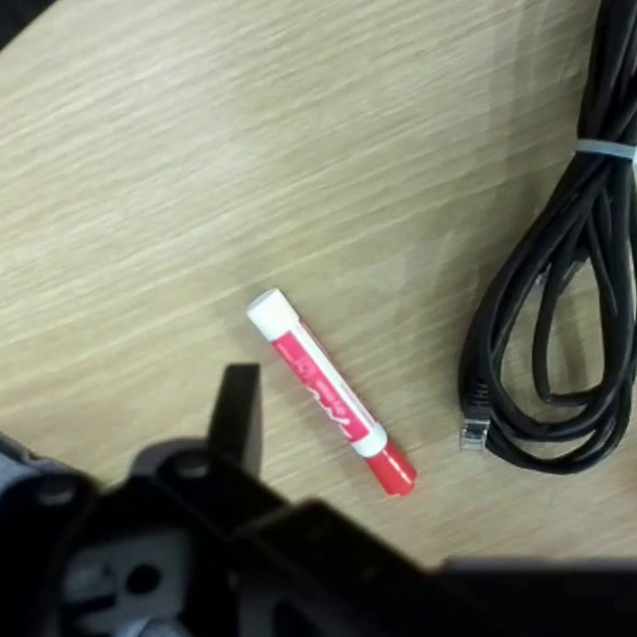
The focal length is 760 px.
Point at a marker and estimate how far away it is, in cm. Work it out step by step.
Position in the image: (270, 312)
Endpoints: (259, 297), (409, 492)
Size in the image = sqrt((409 - 259)^2 + (492 - 297)^2) = 246 px
Actual size ≈ 12.2 cm
Depth = focal length * actual size / size in the image = 760 * 12.2 / 246 = 37.7 cm
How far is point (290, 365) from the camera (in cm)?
35.5
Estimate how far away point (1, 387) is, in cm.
36.7
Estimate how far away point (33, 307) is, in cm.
35.6
